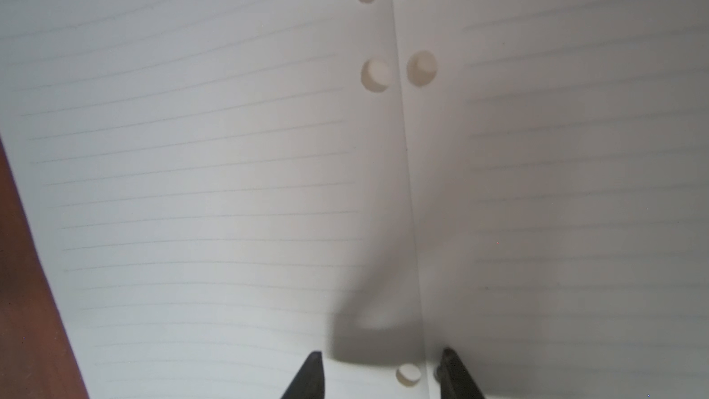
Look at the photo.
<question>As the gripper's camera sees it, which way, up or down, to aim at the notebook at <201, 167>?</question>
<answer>Up</answer>
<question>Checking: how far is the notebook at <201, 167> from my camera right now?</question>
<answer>97 millimeters</answer>
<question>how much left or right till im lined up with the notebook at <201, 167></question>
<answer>Left by 61 millimeters</answer>
